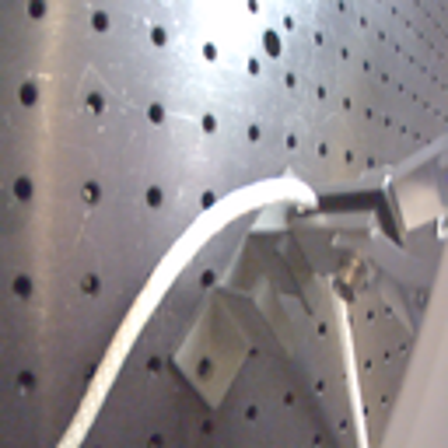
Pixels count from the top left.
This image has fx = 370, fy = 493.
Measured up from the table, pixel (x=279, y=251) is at 1.0 inches.
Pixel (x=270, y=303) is 1.1 inches above the table.
